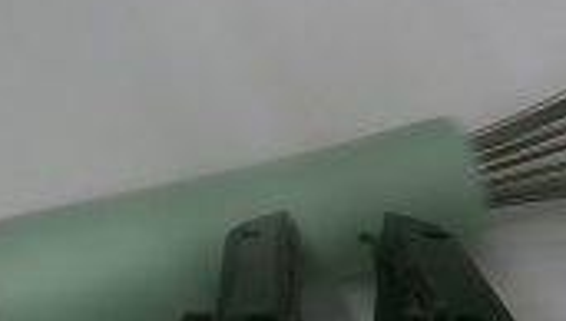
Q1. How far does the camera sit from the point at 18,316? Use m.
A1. Approximately 0.114m.

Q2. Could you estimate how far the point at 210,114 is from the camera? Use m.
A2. Approximately 0.149m.

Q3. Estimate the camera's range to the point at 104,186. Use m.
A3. Approximately 0.140m.

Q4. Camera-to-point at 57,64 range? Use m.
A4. Approximately 0.155m.

